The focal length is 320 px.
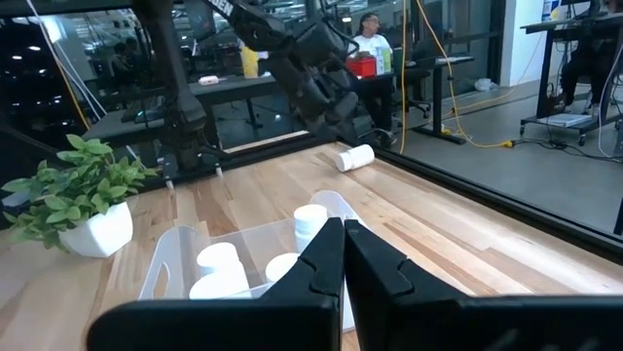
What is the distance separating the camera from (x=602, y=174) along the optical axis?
2.205m

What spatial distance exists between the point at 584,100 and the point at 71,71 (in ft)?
15.964

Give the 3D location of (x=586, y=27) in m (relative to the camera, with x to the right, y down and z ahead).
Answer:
(2.273, -1.258, 2.645)

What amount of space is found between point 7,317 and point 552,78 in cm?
397.7

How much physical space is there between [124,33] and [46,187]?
10.660 ft

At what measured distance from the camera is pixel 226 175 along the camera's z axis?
714 mm

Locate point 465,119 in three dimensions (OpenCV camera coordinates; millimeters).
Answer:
(1780, -687, 3775)

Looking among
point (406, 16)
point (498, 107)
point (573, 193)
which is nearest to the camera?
point (573, 193)

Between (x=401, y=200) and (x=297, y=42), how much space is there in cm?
30.6

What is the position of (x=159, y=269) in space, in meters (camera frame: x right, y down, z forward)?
(-0.150, 0.088, 0.297)

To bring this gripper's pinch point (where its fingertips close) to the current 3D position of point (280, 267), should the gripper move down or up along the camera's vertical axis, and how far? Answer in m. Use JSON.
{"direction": "down", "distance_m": 0.057}

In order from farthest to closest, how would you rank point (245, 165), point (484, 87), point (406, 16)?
point (484, 87) > point (406, 16) > point (245, 165)

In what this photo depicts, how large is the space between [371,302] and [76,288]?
0.474 metres

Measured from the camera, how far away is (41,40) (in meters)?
2.745

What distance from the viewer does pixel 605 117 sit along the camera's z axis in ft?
9.193

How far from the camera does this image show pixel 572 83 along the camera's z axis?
9.603 ft

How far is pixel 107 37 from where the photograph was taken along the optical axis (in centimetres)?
291.7

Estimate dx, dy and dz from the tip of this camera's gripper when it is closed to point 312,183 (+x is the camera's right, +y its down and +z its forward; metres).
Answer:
(-0.019, -0.005, 0.493)

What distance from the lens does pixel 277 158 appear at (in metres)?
0.774

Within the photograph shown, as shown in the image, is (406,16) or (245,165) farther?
(406,16)

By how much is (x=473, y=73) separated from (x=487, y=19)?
2.227 feet

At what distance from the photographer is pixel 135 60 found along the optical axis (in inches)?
119.58

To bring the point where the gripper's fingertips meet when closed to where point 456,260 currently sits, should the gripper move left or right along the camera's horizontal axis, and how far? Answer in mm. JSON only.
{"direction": "right", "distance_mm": 144}

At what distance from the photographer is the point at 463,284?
0.318 metres

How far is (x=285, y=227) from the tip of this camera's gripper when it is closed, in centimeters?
30.2

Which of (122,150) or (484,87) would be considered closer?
(122,150)
